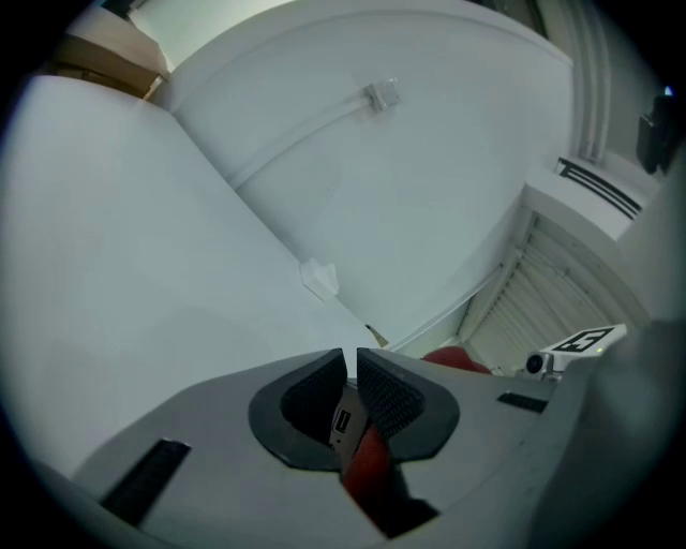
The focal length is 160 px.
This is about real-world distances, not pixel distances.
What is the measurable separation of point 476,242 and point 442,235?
0.497m

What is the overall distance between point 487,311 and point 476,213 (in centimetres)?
286.2

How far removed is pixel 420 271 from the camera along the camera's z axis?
37.39 inches

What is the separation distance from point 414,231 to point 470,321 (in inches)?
145.75

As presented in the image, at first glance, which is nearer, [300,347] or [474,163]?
[300,347]

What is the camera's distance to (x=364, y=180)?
0.489 m

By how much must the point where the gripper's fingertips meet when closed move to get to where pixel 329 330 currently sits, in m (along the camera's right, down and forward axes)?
(-0.049, 0.089, 0.272)

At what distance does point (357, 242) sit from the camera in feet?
2.102

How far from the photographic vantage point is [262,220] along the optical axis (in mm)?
450

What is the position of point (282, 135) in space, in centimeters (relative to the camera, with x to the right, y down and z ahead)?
(-16.5, -35.8, 32.8)

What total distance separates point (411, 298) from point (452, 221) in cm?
60.5

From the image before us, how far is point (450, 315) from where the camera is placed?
2.556 m

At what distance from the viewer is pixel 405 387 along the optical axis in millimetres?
62

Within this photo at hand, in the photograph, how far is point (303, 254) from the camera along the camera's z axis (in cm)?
58.4

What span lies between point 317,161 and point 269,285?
37.3cm

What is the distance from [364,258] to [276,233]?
0.387m

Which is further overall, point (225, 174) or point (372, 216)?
point (372, 216)

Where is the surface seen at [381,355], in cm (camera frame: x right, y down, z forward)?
(2.2, 5.2, 9.5)

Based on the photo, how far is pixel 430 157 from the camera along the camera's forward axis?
0.494 meters

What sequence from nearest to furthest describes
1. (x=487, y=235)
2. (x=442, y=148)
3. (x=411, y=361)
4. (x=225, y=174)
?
(x=411, y=361), (x=225, y=174), (x=442, y=148), (x=487, y=235)

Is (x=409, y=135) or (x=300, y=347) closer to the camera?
(x=300, y=347)

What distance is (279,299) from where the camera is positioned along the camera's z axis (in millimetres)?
276

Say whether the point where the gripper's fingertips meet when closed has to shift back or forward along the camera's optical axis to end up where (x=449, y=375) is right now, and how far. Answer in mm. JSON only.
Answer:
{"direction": "back", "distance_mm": 47}

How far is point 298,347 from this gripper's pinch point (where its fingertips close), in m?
0.171

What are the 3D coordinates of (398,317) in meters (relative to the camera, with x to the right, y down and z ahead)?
(0.426, 0.369, 1.259)

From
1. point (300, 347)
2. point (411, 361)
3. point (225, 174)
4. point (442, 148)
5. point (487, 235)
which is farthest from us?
point (487, 235)

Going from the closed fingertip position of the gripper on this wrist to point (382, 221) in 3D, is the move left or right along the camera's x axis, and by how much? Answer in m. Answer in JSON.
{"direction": "right", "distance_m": 0.135}
